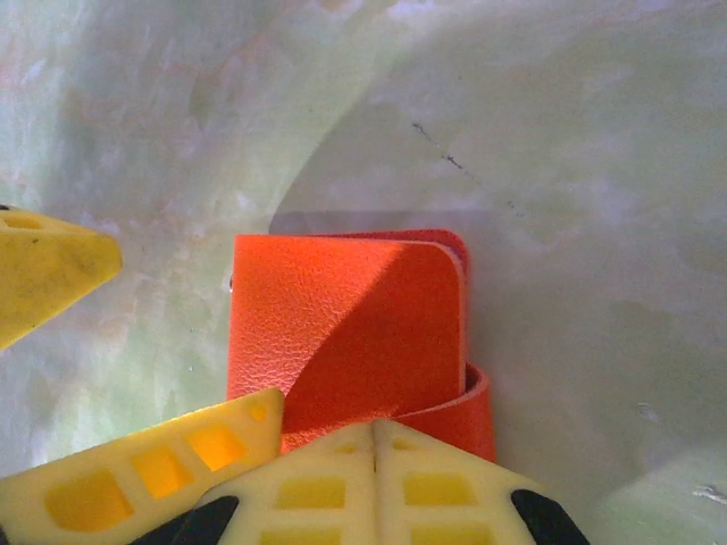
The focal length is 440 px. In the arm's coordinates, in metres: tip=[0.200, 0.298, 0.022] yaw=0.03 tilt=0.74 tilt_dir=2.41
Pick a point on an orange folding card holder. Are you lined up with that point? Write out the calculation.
Orange folding card holder: pixel (349, 323)
Spot straight below the gripper: (414, 425)
Error right in the picture ≈ -0.009 m
Error up in the picture ≈ 0.025 m
Picture right, in the arm's axes = (cos(yaw), sin(yaw)) = (cos(0.03), sin(0.03)) = (1.000, 0.030)
Picture up, in the arm's axes = (-sin(yaw), cos(yaw)) = (-0.030, 1.000)
Move = error right × picture right + error up × picture up = -0.009 × (1.000, 0.030) + 0.025 × (-0.030, 1.000) = (-0.010, 0.025) m
New position = tip + move = (0.200, 0.298) + (-0.010, 0.025) = (0.190, 0.323) m
Distance to move = √((-0.010)² + 0.025²) = 0.027 m
Lined up (within 0.02 m)? 0.027 ≥ 0.02, so no
